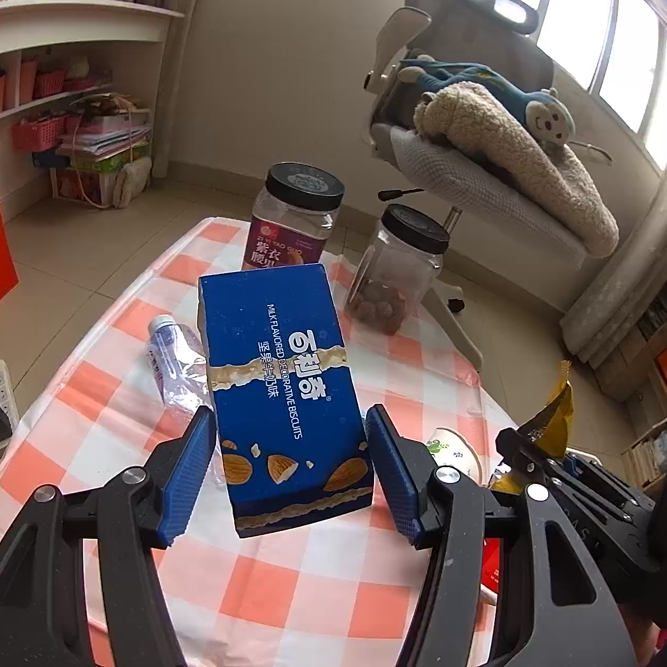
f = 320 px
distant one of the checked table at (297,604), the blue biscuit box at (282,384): checked table
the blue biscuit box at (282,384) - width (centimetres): 5.2
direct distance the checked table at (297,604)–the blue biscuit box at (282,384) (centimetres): 21.9
